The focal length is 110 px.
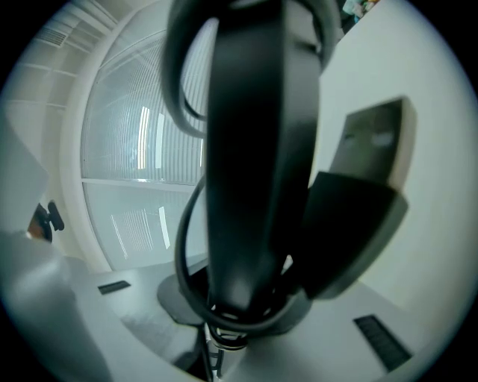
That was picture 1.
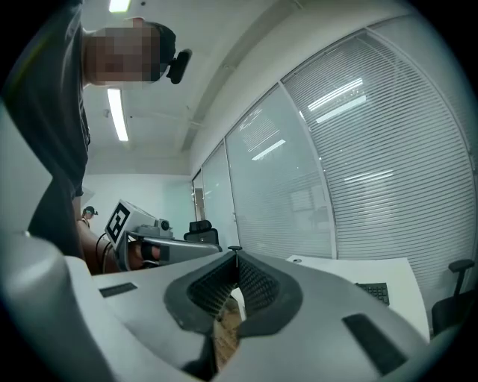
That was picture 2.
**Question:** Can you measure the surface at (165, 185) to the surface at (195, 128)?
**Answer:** 164 centimeters

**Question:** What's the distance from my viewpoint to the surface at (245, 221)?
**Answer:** 125 centimeters

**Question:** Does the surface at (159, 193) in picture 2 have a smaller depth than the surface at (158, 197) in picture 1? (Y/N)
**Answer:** N

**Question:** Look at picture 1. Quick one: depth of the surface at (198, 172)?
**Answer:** 45 centimeters

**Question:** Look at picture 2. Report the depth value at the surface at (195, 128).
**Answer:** 235 centimeters

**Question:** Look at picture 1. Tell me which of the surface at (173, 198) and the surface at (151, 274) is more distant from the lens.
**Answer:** the surface at (151, 274)

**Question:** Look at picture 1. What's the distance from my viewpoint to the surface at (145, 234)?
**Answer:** 54 centimeters

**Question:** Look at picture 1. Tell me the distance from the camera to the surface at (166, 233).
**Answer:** 53 centimeters

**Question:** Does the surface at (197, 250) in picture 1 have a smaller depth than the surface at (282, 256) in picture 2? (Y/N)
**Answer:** Y

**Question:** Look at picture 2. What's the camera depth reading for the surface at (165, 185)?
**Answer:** 264 centimeters

